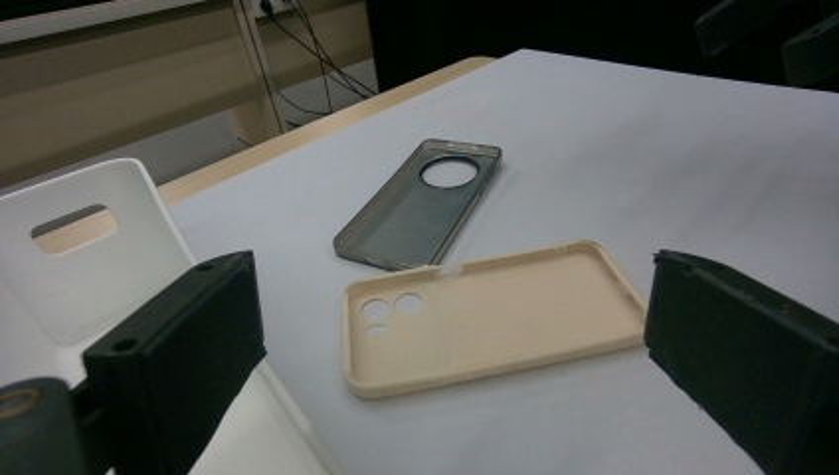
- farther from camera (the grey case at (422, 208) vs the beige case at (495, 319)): The grey case.
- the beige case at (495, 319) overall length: 17.3 cm.
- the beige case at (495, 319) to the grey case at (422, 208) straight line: 12.7 cm.
